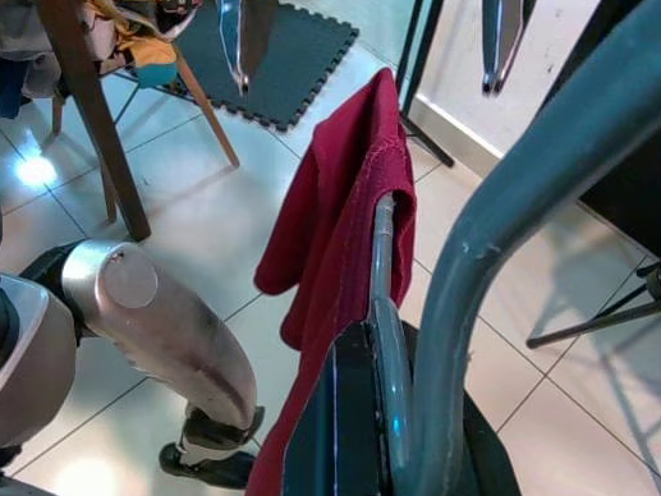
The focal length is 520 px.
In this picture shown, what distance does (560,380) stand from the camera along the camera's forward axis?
1023 mm

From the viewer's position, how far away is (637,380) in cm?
102.9

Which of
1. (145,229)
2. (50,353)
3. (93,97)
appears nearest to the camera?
(50,353)

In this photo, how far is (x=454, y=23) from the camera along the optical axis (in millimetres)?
1127

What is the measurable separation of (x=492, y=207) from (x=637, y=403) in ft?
3.798

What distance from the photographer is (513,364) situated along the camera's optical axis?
40.71 inches

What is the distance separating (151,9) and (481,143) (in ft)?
2.511

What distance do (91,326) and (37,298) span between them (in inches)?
3.34

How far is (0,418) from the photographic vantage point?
325mm

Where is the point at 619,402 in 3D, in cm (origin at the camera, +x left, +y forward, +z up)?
(-56.6, 100.5, -30.3)

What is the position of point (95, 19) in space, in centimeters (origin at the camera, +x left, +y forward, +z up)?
(39.8, 87.5, 38.5)

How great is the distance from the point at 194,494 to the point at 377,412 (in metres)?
0.931

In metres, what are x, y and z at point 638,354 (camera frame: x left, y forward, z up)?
(-0.634, 1.057, -0.220)

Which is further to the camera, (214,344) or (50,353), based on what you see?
(214,344)

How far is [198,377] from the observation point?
1.724 ft

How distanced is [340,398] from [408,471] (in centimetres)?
1.5

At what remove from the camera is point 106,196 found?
3.840ft

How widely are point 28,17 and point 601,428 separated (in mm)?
1263

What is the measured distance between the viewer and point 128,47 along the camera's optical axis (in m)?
0.923

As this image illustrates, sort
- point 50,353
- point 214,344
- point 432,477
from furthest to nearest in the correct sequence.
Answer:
point 214,344, point 50,353, point 432,477

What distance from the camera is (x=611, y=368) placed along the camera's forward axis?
40.96 inches

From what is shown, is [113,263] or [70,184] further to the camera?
[70,184]

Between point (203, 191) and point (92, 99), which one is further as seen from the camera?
point (203, 191)
